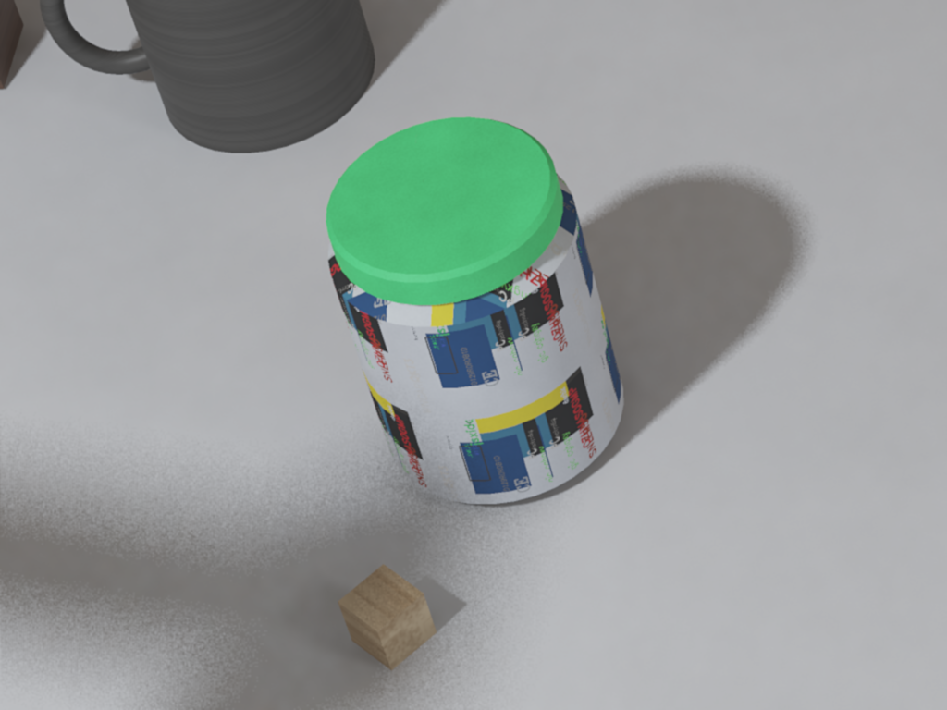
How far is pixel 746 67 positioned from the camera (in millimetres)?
1404

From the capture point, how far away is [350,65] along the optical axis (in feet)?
4.68

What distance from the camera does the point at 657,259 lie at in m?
1.34

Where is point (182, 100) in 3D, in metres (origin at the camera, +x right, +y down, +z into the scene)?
(-0.118, -0.103, 1.423)

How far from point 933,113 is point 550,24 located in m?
0.17

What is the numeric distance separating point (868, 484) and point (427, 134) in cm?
19.8

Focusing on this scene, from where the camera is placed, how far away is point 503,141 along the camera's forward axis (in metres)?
1.22

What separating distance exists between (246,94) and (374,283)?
0.765ft

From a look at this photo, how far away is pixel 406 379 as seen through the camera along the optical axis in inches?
48.14

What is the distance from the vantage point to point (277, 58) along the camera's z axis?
4.589 ft

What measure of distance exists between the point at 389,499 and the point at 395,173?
12.9 centimetres

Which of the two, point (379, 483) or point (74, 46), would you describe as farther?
point (74, 46)

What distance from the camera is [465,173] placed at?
1.22 meters

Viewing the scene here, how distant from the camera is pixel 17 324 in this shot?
4.556ft

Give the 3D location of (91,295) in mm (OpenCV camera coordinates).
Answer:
(-152, -24, 1392)

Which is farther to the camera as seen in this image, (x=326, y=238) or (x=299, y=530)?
(x=326, y=238)

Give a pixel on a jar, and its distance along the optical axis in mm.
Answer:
(473,310), 1195 mm
